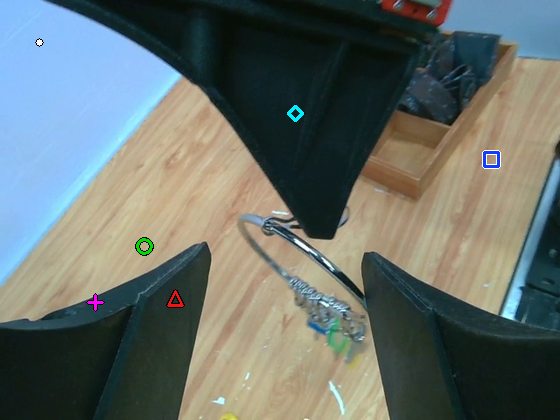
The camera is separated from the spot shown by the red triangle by 10.5cm.
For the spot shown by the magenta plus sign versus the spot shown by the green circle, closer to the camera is the spot shown by the magenta plus sign.
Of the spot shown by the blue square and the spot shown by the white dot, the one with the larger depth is the spot shown by the white dot.
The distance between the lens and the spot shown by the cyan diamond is 11.2cm.
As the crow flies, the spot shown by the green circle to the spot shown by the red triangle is 48.4cm.
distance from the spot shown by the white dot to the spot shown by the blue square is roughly 71.9cm
